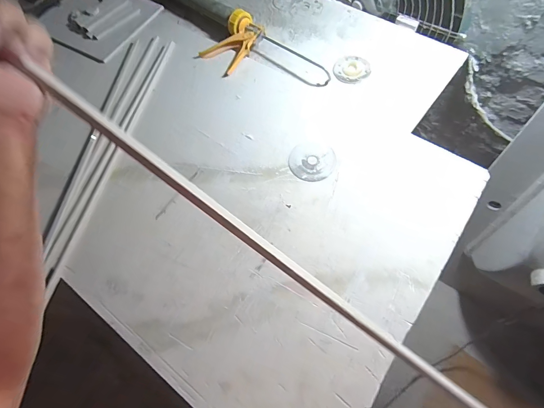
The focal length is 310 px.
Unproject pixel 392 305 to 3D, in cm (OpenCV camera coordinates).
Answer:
(20.1, 16.8, 52.3)

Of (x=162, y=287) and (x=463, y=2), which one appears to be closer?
(x=162, y=287)

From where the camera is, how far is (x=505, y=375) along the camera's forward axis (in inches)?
46.54

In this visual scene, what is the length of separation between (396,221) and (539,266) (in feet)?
1.653

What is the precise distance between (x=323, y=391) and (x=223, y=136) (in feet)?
1.651

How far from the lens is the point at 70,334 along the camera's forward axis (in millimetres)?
856

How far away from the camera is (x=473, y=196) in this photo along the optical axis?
57.2cm

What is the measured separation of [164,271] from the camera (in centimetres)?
58.8

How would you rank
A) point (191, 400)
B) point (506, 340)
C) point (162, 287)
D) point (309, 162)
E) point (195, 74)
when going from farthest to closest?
point (506, 340)
point (195, 74)
point (309, 162)
point (162, 287)
point (191, 400)

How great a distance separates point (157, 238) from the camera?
2.031ft

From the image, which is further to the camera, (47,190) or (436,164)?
(47,190)

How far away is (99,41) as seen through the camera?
0.835m

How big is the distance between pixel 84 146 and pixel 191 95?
262 millimetres

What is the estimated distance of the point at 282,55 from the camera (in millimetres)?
787

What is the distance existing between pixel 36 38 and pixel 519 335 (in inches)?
62.32

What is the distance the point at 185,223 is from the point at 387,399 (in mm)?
1084

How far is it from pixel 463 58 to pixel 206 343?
829 millimetres

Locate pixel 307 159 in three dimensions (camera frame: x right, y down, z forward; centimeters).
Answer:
(7.5, -9.2, 64.3)

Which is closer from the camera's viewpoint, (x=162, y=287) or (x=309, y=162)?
(x=162, y=287)

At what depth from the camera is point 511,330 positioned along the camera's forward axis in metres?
1.183

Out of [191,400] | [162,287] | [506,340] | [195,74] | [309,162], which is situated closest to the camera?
[191,400]

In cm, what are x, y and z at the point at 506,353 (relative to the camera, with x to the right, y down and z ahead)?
(89.7, 56.8, 118.6)

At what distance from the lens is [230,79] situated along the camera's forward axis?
2.474 feet
